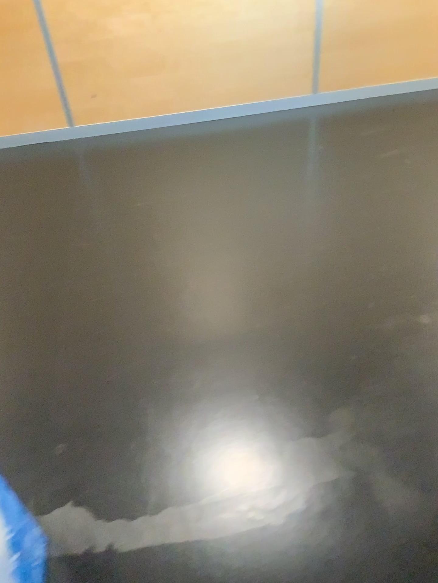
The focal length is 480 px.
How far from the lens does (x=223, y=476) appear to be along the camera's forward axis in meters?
1.39

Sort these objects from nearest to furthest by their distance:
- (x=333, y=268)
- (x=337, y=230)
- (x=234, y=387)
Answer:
(x=234, y=387) < (x=333, y=268) < (x=337, y=230)

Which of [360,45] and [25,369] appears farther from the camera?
[360,45]

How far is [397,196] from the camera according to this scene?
243 centimetres

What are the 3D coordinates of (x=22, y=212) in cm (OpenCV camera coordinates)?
(-104, -39, 257)

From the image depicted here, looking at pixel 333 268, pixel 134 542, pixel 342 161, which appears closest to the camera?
pixel 134 542

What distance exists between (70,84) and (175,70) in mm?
660

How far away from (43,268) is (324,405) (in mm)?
1372

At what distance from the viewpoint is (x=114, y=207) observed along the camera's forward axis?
2.54 m

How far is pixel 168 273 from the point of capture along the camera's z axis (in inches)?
82.3

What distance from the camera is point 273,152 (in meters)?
2.89

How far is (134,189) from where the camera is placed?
2670 millimetres

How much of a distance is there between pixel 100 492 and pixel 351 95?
2.99m

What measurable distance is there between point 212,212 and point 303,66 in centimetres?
143

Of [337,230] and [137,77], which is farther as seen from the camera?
[137,77]

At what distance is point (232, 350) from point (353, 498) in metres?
0.63

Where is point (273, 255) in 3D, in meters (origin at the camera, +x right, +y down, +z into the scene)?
(0.25, -0.13, 2.13)

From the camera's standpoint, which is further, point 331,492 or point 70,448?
point 70,448

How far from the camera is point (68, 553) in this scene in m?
1.26

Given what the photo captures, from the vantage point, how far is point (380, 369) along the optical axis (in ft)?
5.34

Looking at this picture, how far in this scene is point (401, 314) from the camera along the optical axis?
181 centimetres

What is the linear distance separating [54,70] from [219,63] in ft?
3.33

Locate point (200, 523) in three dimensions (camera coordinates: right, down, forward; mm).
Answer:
(-46, 634, 1286)
